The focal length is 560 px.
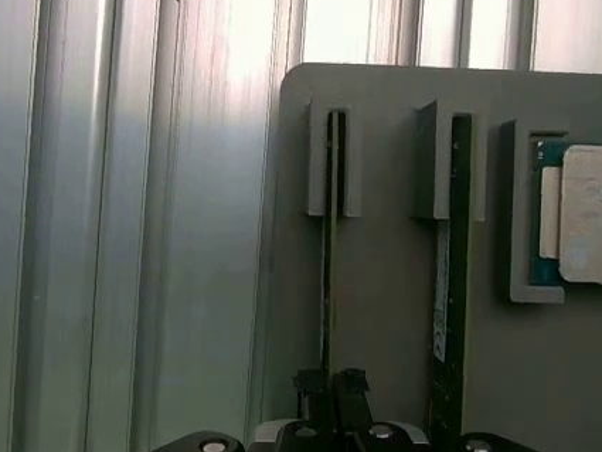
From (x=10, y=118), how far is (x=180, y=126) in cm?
5.7

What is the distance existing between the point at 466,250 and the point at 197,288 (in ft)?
0.289

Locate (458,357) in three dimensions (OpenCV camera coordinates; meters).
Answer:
(0.046, 0.038, 0.165)

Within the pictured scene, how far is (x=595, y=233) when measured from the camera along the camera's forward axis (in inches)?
6.84

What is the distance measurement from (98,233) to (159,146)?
0.117 ft

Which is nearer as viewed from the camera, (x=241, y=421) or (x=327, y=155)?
(x=327, y=155)

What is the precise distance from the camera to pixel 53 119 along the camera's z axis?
7.30 inches

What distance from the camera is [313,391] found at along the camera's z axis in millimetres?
135

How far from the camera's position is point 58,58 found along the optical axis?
18.5 centimetres

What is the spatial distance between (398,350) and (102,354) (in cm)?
9.9

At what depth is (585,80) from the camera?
0.185 meters

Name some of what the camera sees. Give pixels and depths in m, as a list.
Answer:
- ribbed aluminium table (227, 26): 0.186 m

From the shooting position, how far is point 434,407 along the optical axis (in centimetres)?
18.2

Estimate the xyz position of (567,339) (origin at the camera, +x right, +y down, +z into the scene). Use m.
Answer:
(0.089, 0.038, 0.187)

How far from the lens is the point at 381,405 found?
186 mm

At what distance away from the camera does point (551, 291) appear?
0.578 feet
